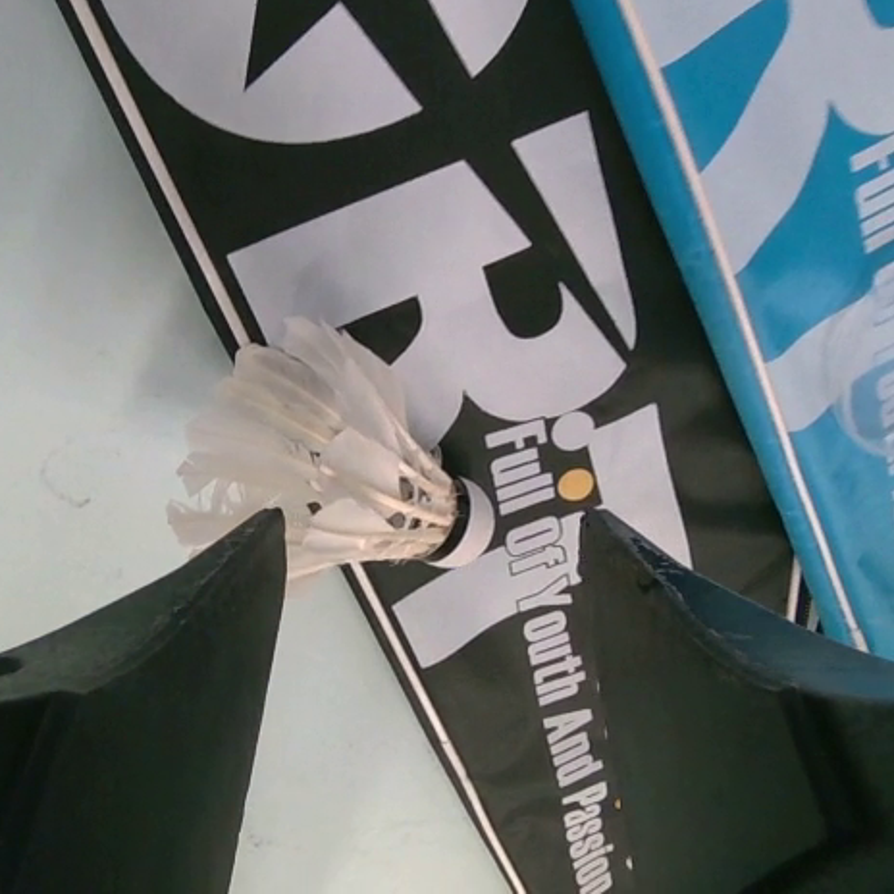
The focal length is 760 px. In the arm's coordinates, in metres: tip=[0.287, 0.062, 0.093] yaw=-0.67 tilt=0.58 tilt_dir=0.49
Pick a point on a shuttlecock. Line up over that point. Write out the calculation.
Shuttlecock: pixel (305, 436)
Where the gripper would land: (399, 464)
Offset right in the image: about -0.021 m
Offset up in the image: about 0.006 m
Image right, in the arm's axes = (cos(yaw), sin(yaw)) = (cos(-0.67), sin(-0.67)) = (0.784, -0.621)
Image up, in the arm's axes = (-sin(yaw), cos(yaw)) = (0.621, 0.784)
Move = offset right * image right + offset up * image up = -0.021 * (0.784, -0.621) + 0.006 * (0.621, 0.784) = (-0.013, 0.018) m
New position = tip + move = (0.287, 0.062) + (-0.013, 0.018) = (0.274, 0.080) m
Distance to move = sqrt((-0.013)^2 + 0.018^2) = 0.022 m
Lined up already (within 0.02 m)? 0.022 >= 0.02, so no
